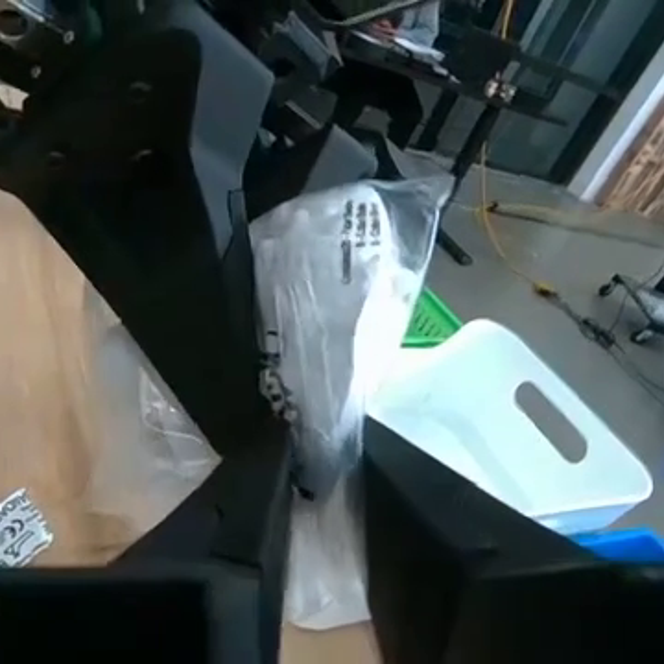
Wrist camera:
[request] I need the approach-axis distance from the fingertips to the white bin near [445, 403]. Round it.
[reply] Approximately 26 cm.
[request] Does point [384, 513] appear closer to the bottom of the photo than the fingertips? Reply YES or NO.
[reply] YES.
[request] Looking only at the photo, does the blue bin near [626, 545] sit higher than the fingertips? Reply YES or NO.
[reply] NO.
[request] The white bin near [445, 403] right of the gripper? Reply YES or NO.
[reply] YES
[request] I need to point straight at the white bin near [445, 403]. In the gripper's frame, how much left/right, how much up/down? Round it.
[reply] Right: 11 cm; down: 13 cm.
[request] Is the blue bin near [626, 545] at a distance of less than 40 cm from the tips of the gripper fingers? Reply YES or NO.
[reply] YES
